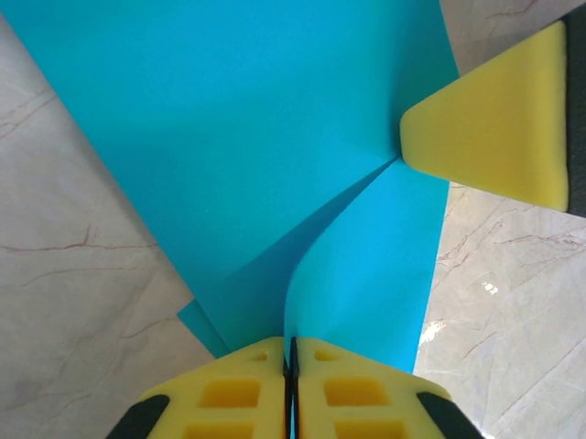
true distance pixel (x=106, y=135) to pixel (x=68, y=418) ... 2.3 inches
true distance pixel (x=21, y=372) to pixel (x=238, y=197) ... 2.2 inches
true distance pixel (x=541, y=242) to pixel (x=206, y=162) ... 5.2 inches
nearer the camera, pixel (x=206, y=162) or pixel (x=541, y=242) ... pixel (x=206, y=162)
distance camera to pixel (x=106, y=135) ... 2.7 inches
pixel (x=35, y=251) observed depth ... 2.7 inches
